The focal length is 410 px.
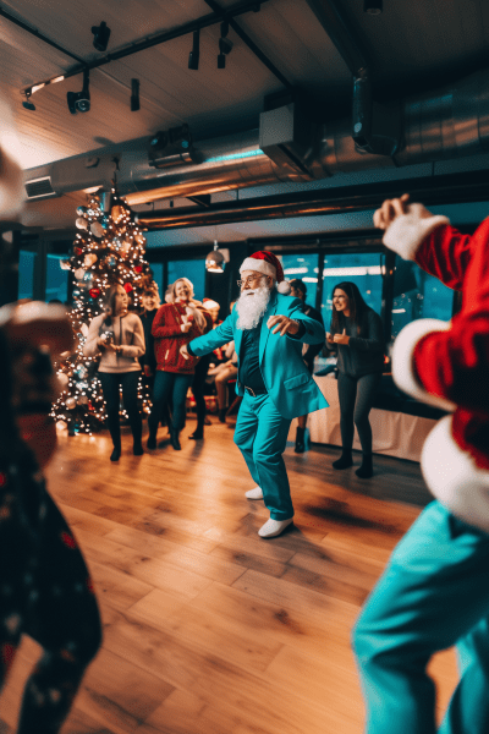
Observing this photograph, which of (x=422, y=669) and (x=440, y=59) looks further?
(x=440, y=59)

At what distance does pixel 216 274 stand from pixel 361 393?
4.67 meters

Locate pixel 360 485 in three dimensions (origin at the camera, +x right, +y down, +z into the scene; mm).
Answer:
(903, 922, 3205)

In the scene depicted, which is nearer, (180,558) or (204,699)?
(204,699)

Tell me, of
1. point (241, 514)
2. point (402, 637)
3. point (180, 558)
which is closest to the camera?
point (402, 637)

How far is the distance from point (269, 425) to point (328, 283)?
15.6ft

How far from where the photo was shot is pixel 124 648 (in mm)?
1449

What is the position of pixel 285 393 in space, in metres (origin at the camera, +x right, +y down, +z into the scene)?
(0.22, 0.14, 2.21)

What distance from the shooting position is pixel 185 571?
192 centimetres

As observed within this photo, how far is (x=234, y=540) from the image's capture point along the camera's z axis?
223 centimetres

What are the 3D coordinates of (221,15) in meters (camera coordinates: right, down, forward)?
(-0.14, -2.18, 2.54)

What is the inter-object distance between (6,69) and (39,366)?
389 centimetres

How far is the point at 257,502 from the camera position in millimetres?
2783

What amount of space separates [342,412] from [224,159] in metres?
2.39

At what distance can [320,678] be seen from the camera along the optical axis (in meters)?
1.35

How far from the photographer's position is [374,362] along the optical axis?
131 inches

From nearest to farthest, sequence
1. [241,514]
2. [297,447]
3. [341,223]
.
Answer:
[241,514]
[297,447]
[341,223]

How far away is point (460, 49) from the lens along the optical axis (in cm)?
264

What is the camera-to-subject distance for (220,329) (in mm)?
2502

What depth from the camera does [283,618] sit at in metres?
1.63

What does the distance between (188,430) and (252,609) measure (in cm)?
315

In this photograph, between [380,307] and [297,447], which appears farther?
[380,307]

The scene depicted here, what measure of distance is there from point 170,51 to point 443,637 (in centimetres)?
365
